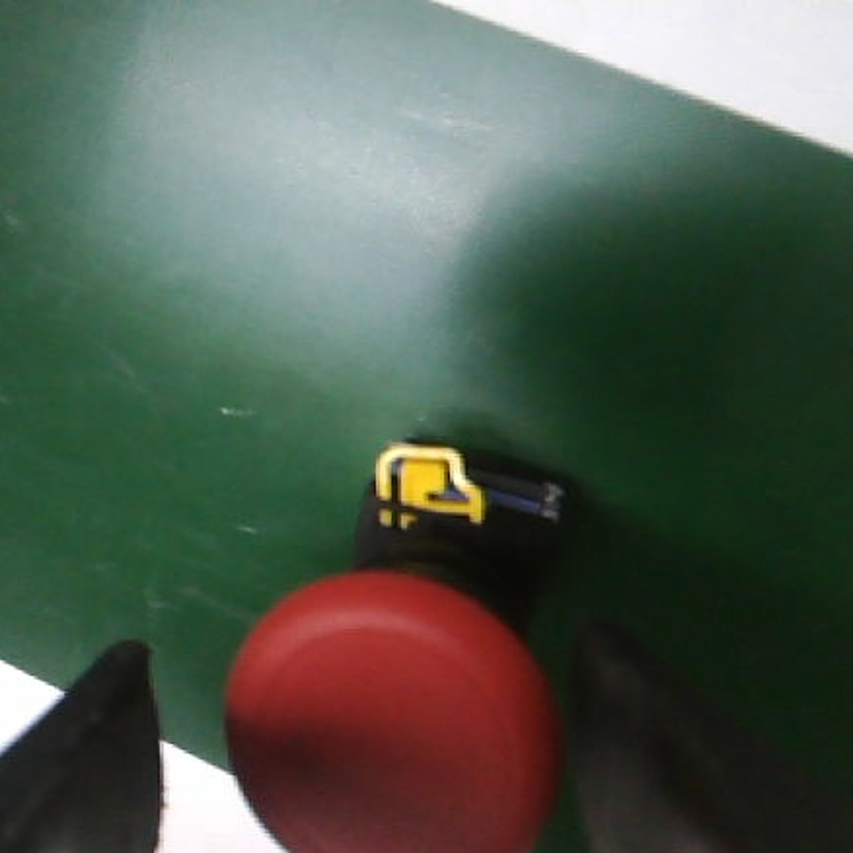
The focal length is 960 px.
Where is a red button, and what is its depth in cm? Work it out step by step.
Position in the image: (392, 719)
Edges: (228, 735), (559, 735)
Size in the image = 559 - 228 = 331 px
True size ~ 3.8 cm
Depth = focal length * true size / size in the image = 960 * 3.8 / 331 = 11.0 cm
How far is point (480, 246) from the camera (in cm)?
16.9
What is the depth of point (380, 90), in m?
0.17
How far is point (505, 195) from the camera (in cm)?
16.7
